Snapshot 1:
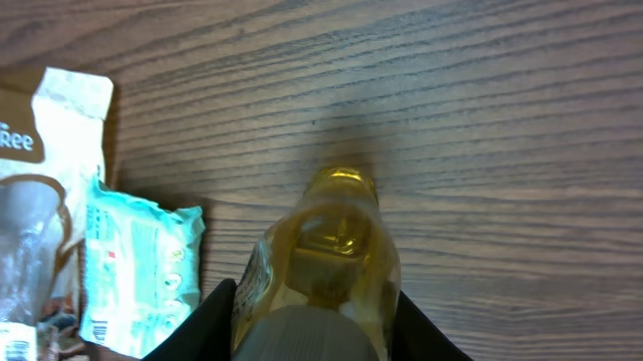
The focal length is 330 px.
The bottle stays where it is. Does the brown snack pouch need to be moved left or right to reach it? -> Right
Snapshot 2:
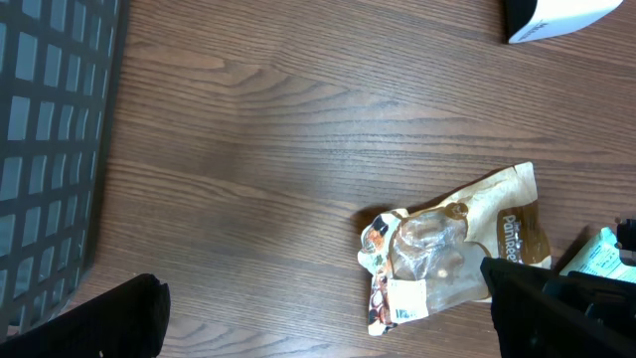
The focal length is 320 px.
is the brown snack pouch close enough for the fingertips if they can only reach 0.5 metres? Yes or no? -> Yes
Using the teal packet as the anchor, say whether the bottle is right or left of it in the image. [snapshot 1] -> Right
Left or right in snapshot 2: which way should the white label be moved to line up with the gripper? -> Left
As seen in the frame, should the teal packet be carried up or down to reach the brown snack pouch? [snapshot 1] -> Up
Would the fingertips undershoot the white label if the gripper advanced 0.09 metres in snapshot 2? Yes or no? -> Yes
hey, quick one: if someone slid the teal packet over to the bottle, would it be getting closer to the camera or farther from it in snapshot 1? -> Closer
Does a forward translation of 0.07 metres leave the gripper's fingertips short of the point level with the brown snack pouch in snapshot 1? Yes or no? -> Yes
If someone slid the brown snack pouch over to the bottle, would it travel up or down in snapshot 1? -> Down
